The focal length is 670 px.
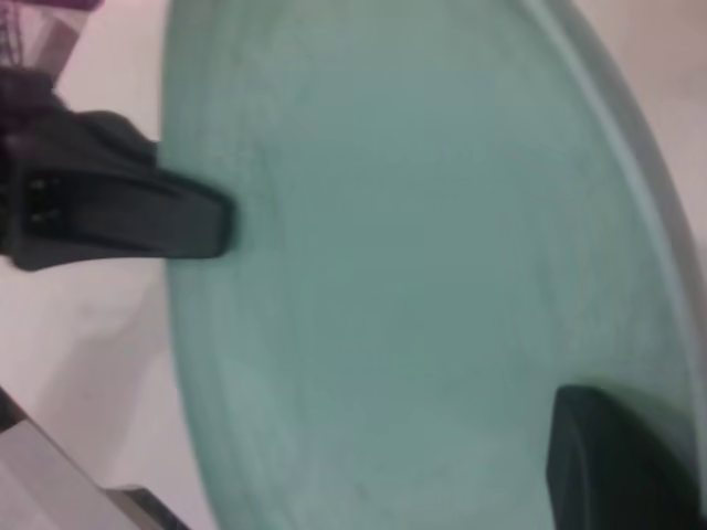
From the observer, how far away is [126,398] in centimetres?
54.3

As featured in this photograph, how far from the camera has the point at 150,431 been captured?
51.1 centimetres

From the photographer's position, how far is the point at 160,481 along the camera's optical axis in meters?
0.485

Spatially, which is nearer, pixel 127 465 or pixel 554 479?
pixel 554 479

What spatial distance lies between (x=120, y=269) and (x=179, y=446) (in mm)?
200

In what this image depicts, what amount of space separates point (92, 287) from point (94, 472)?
178 millimetres

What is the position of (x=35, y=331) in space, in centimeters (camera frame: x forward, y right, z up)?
(67.3, -30.9, -6.1)

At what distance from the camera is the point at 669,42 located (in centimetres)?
35.6

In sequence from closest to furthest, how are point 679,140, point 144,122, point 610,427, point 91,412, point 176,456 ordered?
1. point 610,427
2. point 679,140
3. point 176,456
4. point 91,412
5. point 144,122

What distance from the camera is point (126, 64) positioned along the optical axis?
0.691 meters

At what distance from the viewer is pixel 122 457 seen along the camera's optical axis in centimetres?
52.1

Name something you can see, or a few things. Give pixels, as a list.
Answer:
- plate [421, 254]

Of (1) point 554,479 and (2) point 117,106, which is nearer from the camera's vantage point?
(1) point 554,479

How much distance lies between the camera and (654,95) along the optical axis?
13.83 inches

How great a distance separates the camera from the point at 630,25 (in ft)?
1.227

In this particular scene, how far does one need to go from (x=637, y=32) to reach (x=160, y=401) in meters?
0.406

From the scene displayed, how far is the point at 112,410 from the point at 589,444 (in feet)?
1.675

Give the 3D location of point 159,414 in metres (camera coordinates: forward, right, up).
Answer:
(0.511, -0.142, -0.109)
